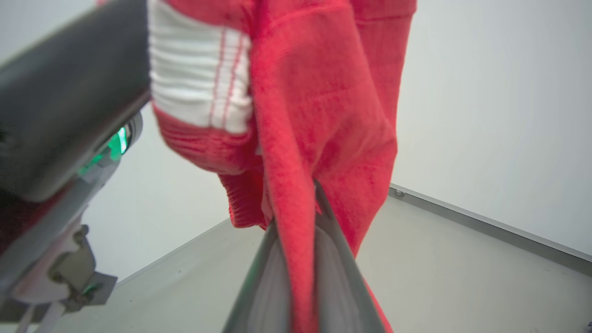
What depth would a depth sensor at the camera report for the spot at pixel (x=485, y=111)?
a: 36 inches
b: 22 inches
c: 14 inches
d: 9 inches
b
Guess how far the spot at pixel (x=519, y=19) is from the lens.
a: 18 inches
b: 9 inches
a
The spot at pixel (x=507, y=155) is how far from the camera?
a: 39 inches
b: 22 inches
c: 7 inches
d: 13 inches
b
